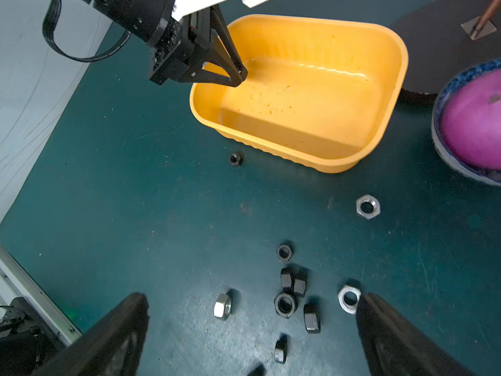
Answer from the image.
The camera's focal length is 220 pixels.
A bar sliding in from the right side of the image would reach which one last, the silver nut near (368, 205) or the pink ball near (496, 127)? -> the silver nut
If a wiper moved rightward across the whole photo, which would it pass later, the silver nut near (368, 205) or the pink ball near (496, 127)? -> the pink ball
Taking leftward in the camera view as positive, is the sideways position of the black nut near (311, 312) minus that of the gripper positive or negative? -> negative
